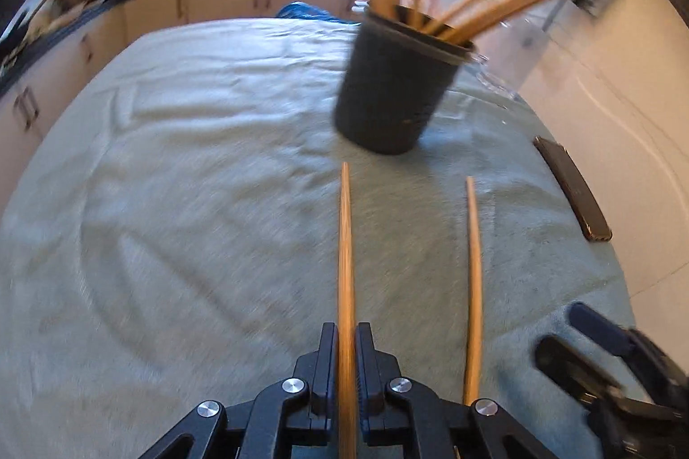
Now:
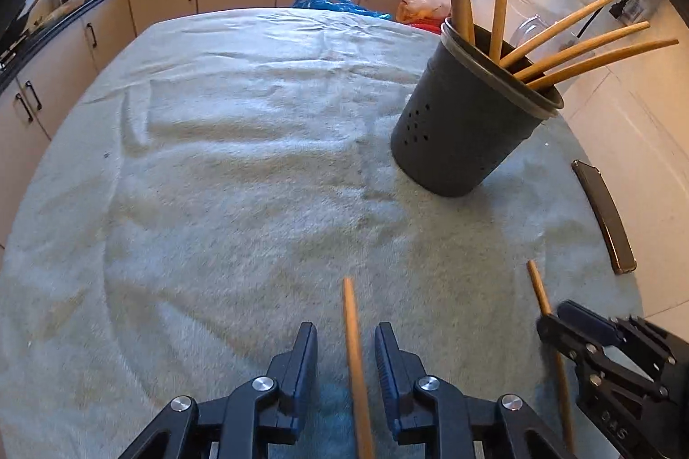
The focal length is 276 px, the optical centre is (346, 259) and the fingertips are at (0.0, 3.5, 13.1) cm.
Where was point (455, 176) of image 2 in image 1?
[391, 134]
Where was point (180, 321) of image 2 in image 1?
[140, 256]
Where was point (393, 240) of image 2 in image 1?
[323, 185]
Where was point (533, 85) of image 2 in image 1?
[449, 40]
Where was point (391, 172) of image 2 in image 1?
[330, 135]
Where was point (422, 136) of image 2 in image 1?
[350, 99]
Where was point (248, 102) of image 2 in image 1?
[215, 91]
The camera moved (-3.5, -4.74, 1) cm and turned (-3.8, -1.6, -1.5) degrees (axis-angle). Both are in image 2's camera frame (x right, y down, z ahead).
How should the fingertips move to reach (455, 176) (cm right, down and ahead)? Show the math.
Match in image 1: (391, 134)
Lens distortion: too large to triangulate
Depth ≈ 16.0 cm
Right of the camera ≈ 6.9 cm
Down from the camera ≈ -5.3 cm
From the fingertips = (right, down, depth) − fingertips = (6.9, -5.3, 16.0) − (0.0, 3.5, 13.1) = (6.9, -8.8, 2.9) cm
Would closing now pinch that exact spot? no
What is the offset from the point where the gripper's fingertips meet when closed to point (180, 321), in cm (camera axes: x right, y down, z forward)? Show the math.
Match in image 1: (140, 256)
Lens distortion: too large to triangulate
Depth ≈ 11.5 cm
Right of the camera ≈ -8.2 cm
Down from the camera ≈ 3.0 cm
From the fingertips = (right, down, depth) − fingertips = (-8.2, 3.0, 11.5) − (0.0, 3.5, 13.1) = (-8.2, -0.5, -1.6) cm
Would closing now pinch that exact spot? no
